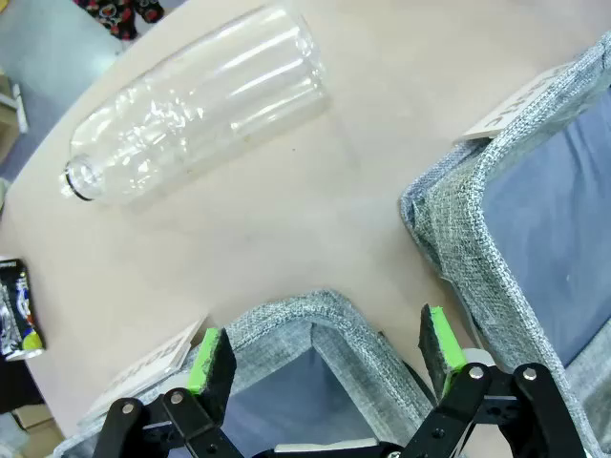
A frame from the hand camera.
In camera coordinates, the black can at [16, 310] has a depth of 27.4 cm.
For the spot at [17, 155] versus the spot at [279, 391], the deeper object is the spot at [17, 155].
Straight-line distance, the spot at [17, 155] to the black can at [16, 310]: 188.9 cm.
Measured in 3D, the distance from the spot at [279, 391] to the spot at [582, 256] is 26.3 cm.
